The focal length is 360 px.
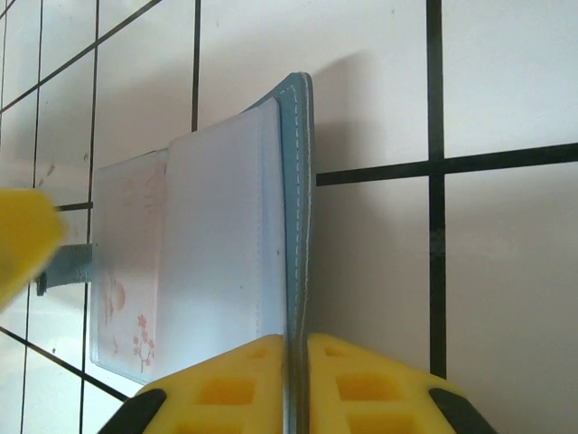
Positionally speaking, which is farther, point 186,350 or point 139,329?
point 139,329

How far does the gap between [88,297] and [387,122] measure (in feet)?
0.637

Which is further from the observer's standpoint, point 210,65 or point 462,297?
point 210,65

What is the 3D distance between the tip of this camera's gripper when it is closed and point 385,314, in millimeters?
26

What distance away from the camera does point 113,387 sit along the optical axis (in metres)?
0.185

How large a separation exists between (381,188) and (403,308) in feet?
0.108

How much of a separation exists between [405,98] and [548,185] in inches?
1.60

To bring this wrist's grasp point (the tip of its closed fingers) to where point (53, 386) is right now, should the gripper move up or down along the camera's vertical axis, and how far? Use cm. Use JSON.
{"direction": "down", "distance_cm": 7.5}

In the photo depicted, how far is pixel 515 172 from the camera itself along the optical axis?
0.262 feet

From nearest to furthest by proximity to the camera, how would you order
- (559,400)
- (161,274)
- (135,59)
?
(559,400), (161,274), (135,59)

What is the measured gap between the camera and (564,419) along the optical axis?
0.072 metres

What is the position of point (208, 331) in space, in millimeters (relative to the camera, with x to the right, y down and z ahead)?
(-24, 33, 108)

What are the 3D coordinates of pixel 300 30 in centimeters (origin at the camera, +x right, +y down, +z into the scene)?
(0.4, -6.4, 11.9)

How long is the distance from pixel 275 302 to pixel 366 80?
0.068 meters

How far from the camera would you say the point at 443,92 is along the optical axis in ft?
0.296

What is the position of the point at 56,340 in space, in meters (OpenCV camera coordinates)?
(-0.154, 0.079, 0.234)

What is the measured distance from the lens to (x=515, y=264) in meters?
0.079

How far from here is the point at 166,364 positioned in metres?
0.123

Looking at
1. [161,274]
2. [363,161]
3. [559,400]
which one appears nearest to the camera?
[559,400]

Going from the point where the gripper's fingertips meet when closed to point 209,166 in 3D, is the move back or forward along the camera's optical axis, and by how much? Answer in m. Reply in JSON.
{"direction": "forward", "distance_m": 0.019}

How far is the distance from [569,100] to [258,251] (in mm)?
78

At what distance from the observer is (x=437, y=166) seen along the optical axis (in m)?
0.090

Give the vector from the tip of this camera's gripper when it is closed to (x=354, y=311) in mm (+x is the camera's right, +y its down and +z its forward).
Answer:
(17, -8, 10)

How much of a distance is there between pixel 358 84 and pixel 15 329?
1.070 ft

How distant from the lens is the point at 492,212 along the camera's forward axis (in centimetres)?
8.2

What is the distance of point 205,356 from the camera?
0.108 metres

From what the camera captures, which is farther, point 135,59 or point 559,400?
point 135,59
